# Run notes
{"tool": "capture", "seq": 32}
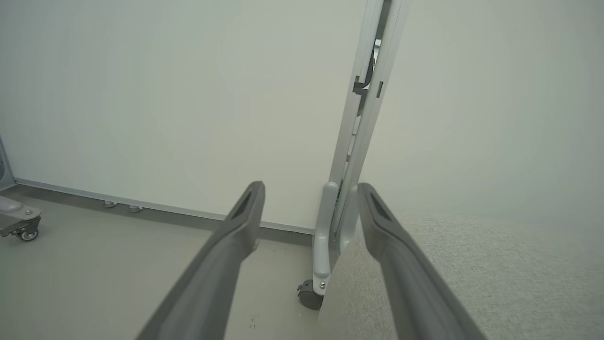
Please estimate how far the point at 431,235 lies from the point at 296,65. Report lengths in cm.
Measured point to point, the point at 431,235 and the point at 296,65 are 42.6 centimeters apart.
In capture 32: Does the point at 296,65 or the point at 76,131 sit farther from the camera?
Between the point at 296,65 and the point at 76,131, the greater distance from the camera belongs to the point at 76,131.
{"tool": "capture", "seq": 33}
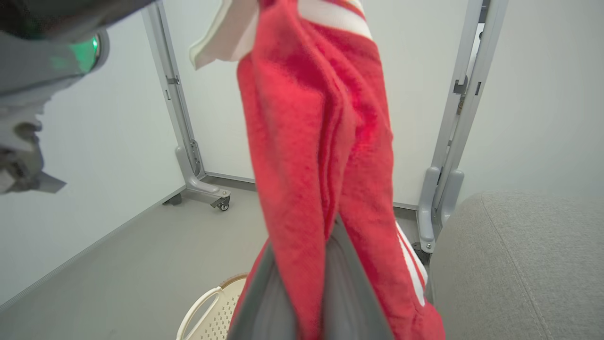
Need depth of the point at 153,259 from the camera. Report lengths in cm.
As far as I can tell, the point at 153,259 is 74.8 centimeters from the camera.
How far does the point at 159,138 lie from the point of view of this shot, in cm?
The distance from the camera to the point at 159,138 is 84.0 centimeters.
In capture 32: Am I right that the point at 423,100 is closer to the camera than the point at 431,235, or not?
No.
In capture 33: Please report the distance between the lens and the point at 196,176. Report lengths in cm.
The estimated depth of the point at 196,176 from the camera is 106.5 centimeters.
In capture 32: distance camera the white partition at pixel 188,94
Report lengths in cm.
The depth of the white partition at pixel 188,94 is 54.3 centimeters.
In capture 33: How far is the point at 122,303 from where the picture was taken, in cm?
As far as I can tell, the point at 122,303 is 61.5 centimeters from the camera.
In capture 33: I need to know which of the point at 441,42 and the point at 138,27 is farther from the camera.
Comparing how far the point at 441,42 and the point at 138,27 are from the camera, the farther is the point at 138,27.
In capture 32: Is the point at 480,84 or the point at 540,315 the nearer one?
Of the point at 480,84 and the point at 540,315, the lower depth value goes to the point at 540,315.
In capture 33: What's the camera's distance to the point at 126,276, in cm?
Relative to the camera, the point at 126,276 sits at a depth of 69.5 centimeters.
